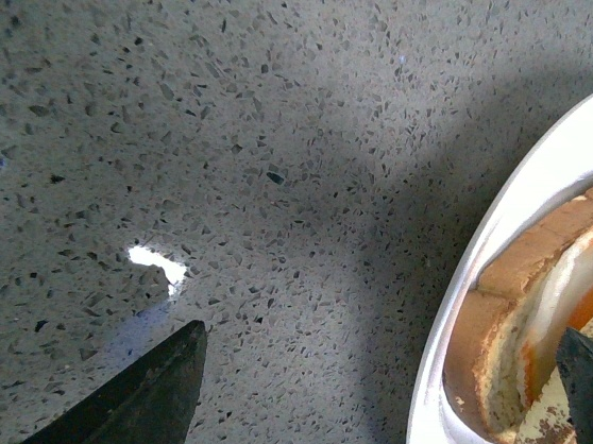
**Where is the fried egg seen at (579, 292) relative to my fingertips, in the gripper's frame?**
Right: 9.0 cm, then down: 2.9 cm, then forward: 6.7 cm.

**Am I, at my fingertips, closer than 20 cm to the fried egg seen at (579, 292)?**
Yes.

